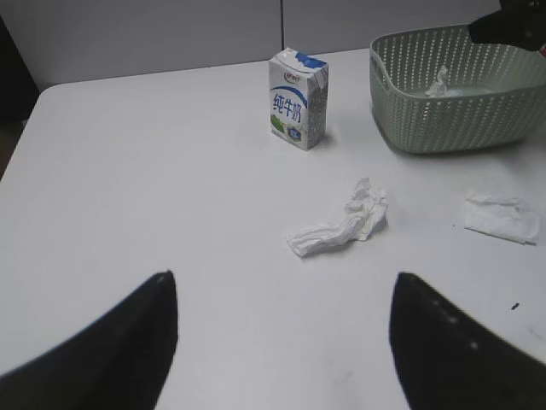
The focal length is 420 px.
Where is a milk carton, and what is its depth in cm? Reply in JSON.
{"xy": [299, 76], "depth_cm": 45.7}
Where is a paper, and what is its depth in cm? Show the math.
Position in the image: (367, 205)
Endpoints: (307, 254), (384, 193)
Span in the image = √((384 - 307)² + (254 - 193)²) = 98 px
Physical span ≈ 10.3 cm
Depth = focal length · physical span / span in the image = 420 · 10.3 / 98 = 44.1 cm
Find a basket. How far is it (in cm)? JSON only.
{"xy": [499, 80], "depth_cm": 59.5}
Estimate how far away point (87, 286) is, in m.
0.401
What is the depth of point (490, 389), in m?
0.067
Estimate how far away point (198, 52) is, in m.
0.668
